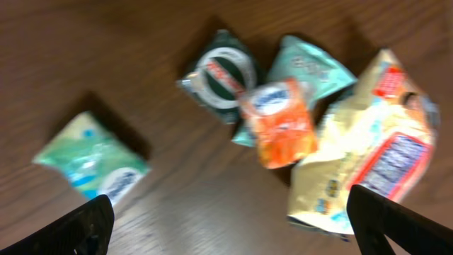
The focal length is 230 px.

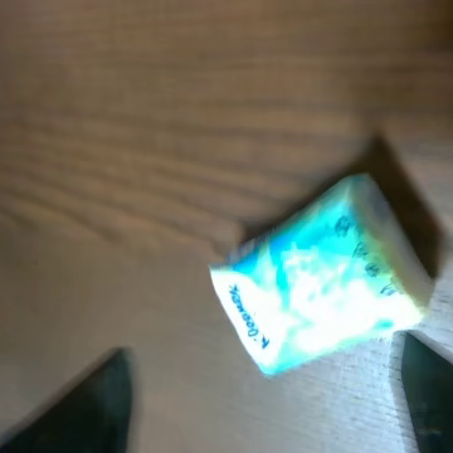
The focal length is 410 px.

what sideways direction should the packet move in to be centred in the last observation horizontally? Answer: left
